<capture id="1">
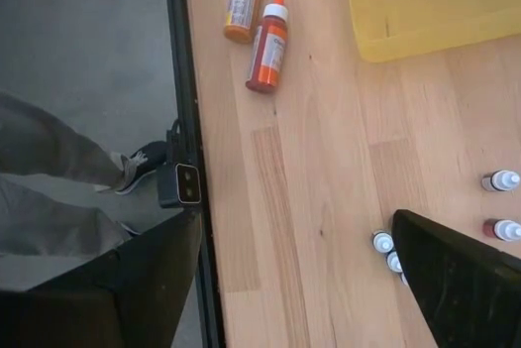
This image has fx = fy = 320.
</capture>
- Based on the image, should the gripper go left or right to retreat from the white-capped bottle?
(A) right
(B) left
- (B) left
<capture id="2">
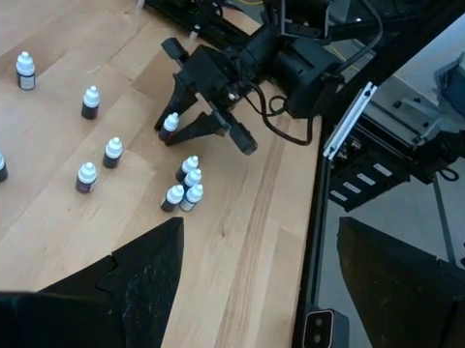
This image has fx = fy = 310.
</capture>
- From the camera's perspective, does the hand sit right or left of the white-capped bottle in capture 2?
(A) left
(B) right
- (B) right
